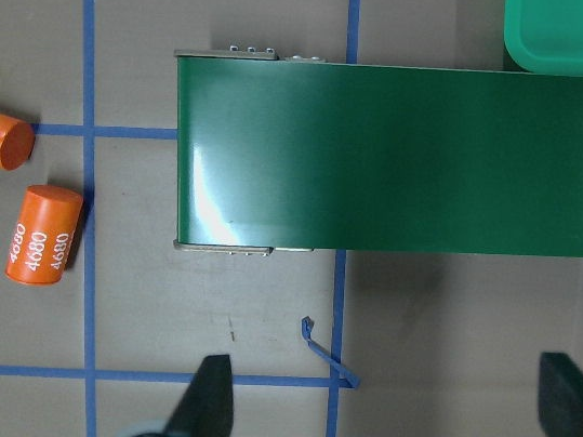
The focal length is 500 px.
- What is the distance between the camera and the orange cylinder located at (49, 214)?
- 43 cm
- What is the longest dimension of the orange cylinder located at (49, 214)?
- 9 cm
